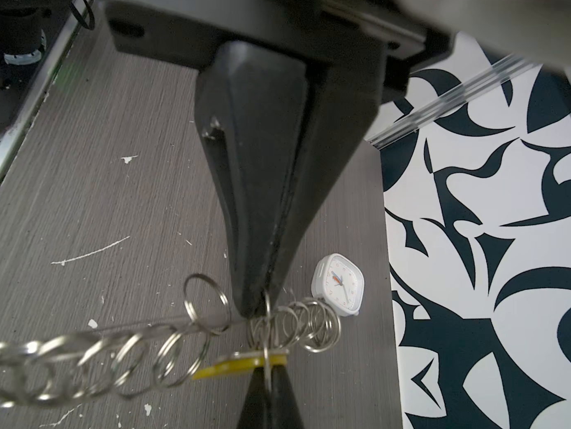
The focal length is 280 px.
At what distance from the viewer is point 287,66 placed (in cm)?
6.7

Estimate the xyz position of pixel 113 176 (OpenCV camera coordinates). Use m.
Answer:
(-0.218, -0.044, 0.336)

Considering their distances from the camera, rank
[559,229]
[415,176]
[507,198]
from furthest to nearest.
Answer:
[415,176], [507,198], [559,229]

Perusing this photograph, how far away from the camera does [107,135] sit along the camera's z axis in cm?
34.5

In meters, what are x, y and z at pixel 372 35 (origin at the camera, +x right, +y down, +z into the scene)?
(0.025, -0.048, 0.083)

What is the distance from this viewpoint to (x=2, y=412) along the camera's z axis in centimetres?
22.0

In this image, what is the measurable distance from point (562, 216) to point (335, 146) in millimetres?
654

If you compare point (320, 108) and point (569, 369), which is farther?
point (569, 369)

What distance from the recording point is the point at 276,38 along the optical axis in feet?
0.21

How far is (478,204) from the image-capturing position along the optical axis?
2.074 ft

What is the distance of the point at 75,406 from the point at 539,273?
0.72 metres

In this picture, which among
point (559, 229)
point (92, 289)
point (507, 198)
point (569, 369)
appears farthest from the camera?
point (507, 198)

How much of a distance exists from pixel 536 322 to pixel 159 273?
2.066 ft

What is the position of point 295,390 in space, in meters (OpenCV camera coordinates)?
(0.014, 0.255, 0.422)

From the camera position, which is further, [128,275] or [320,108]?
[128,275]

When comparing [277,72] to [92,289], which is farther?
[92,289]

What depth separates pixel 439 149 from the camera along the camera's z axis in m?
0.74

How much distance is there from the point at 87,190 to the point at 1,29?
0.16 meters

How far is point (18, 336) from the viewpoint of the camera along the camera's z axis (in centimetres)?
24.1

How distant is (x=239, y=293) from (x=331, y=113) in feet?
0.21

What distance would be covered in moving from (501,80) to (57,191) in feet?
2.88

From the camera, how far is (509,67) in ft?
2.14

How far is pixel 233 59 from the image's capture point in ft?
0.20
